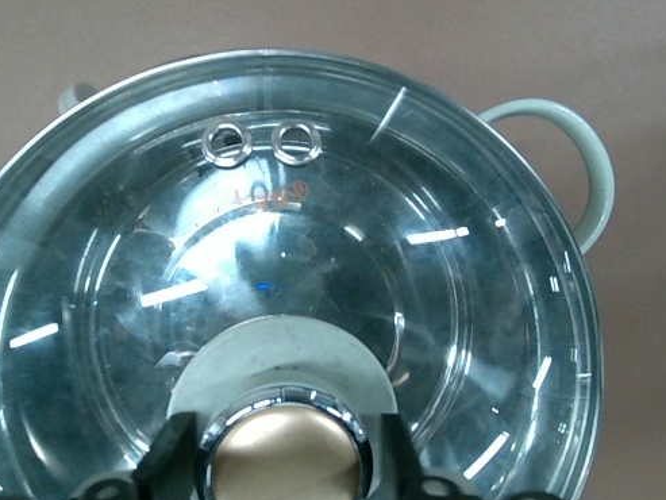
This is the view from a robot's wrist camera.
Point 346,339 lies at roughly 6 in from the camera.
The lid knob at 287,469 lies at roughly 5 in from the camera.
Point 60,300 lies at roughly 7 in from the camera.
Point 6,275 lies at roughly 7 in from the camera.
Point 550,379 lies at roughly 8 in from the camera.
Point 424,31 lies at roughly 12 in from the camera.
